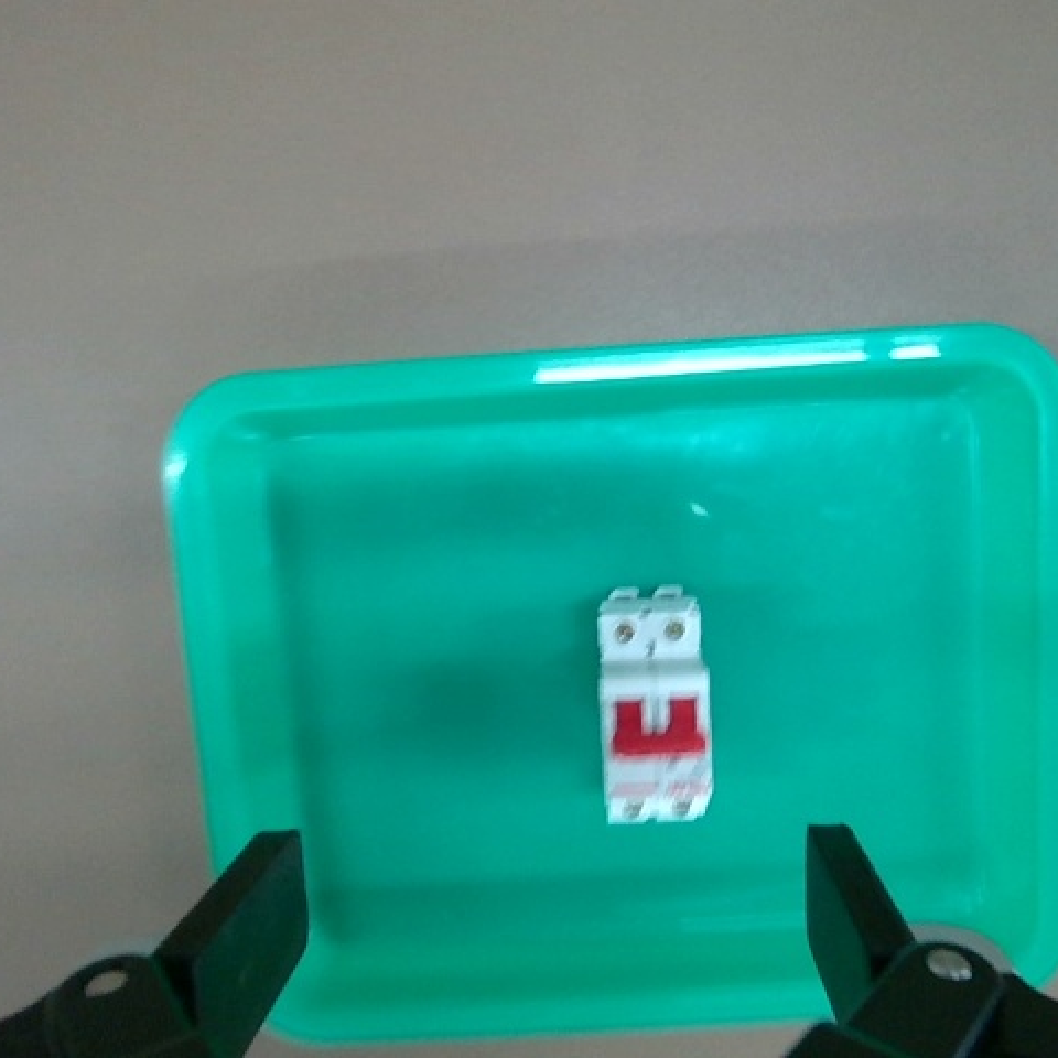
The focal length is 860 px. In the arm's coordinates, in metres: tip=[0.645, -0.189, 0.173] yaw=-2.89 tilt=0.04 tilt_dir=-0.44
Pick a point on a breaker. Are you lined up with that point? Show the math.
Breaker: pixel (655, 735)
Spot straight below the gripper: (592, 638)
Error right in the image ≈ 0.023 m
Error up in the image ≈ -0.017 m
Image right, in the arm's axes = (cos(yaw), sin(yaw)) = (cos(-2.89), sin(-2.89)) = (-0.969, -0.249)
Image up, in the arm's axes = (-sin(yaw), cos(yaw)) = (0.249, -0.969)
Move = error right × image right + error up × image up = 0.023 × (-0.969, -0.249) + (-0.017) × (0.249, -0.969) = (-0.027, 0.011) m
Target = tip + move = (0.645, -0.189) + (-0.027, 0.011) = (0.618, -0.178) m
Distance to move = √((-0.027)² + 0.011²) = 0.029 m
Lined up (within 0.02 m)? 0.029 ≥ 0.02, so no
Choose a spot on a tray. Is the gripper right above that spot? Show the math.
Tray: pixel (344, 574)
Spot straight below the gripper: (592, 638)
Error right in the image ≈ -0.099 m
Error up in the image ≈ 0.028 m
Image right, in the arm's axes = (cos(yaw), sin(yaw)) = (cos(-2.89), sin(-2.89)) = (-0.969, -0.249)
Image up, in the arm's axes = (-sin(yaw), cos(yaw)) = (0.249, -0.969)
Move = error right × image right + error up × image up = -0.099 × (-0.969, -0.249) + 0.028 × (0.249, -0.969) = (0.103, -0.002) m
Target = tip + move = (0.645, -0.189) + (0.103, -0.002) = (0.748, -0.191) m
Distance to move = √(0.103² + (-0.002)²) = 0.103 m
Lined up (within 0.02 m)? 0.103 ≥ 0.02, so no
